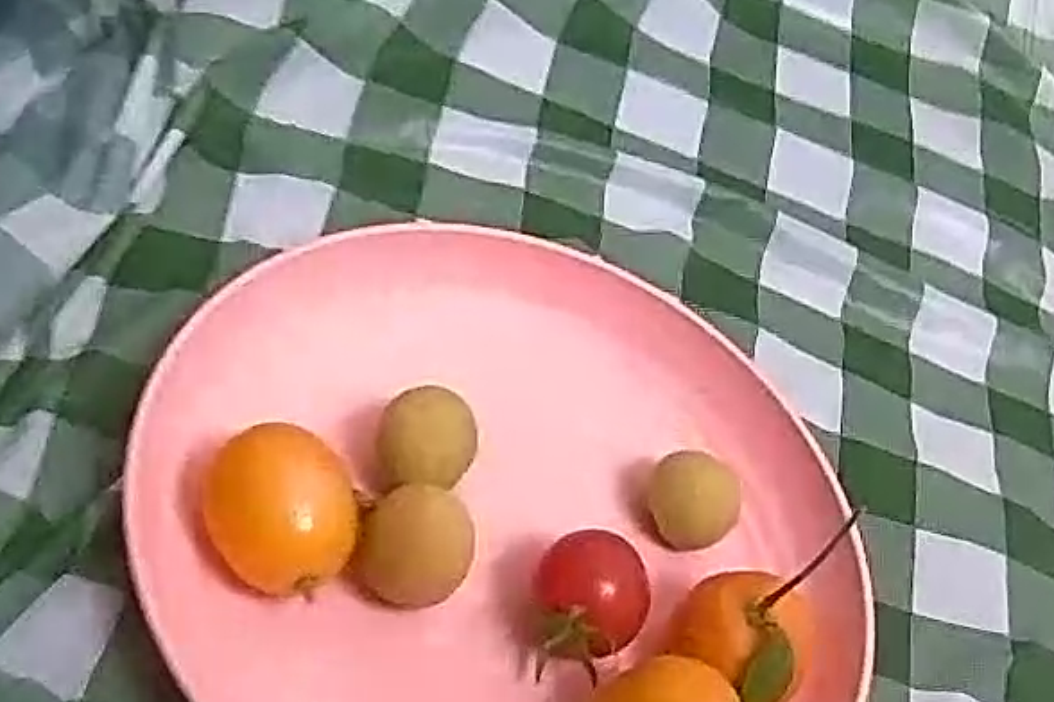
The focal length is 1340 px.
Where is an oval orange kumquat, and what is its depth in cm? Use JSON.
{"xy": [278, 505], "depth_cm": 30.3}
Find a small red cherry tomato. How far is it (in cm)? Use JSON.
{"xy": [590, 582], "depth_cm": 31.4}
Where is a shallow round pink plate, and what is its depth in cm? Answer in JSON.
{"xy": [397, 332], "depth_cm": 36.6}
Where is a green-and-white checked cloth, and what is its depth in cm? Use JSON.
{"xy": [1024, 47], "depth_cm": 51.7}
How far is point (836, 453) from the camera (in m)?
0.399
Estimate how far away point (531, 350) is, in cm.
37.5
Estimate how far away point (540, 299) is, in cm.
37.9
